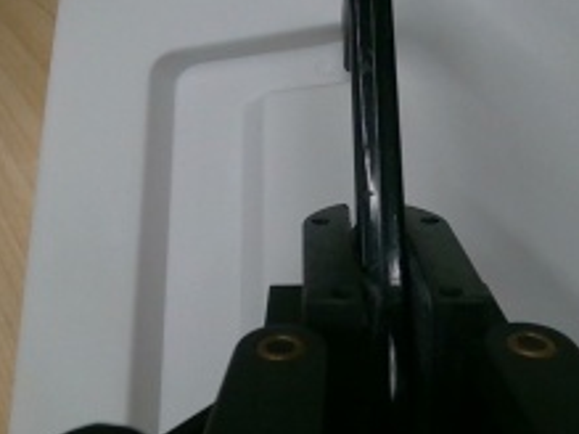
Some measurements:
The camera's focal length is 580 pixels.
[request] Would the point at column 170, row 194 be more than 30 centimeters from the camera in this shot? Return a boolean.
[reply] false
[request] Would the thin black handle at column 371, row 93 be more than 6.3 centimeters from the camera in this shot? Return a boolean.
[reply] true
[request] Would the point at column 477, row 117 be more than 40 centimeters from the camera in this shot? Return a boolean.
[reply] false
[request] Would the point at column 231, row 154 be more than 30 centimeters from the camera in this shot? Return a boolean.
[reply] false
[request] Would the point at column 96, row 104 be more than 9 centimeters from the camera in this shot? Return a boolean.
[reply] true
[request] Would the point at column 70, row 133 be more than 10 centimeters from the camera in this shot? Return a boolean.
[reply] true
